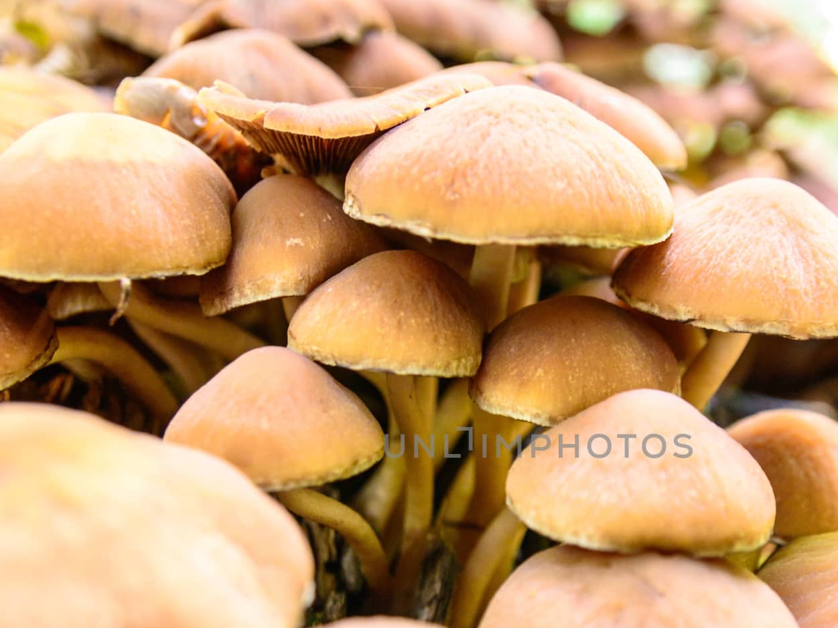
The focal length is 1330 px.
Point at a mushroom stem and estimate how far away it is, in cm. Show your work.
Position in the image: (185, 321)
Opposite edges: (99, 284), (255, 349)
Size in the image = √((255 − 99)² + (349 − 284)²) = 169 px
Actual size ≈ 2.8 cm
Depth = focal length × actual size / size in the image = 1330 × 2.8 / 169 = 22.0 cm
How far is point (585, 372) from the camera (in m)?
0.199
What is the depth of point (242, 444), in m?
0.179
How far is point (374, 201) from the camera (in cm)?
18.8
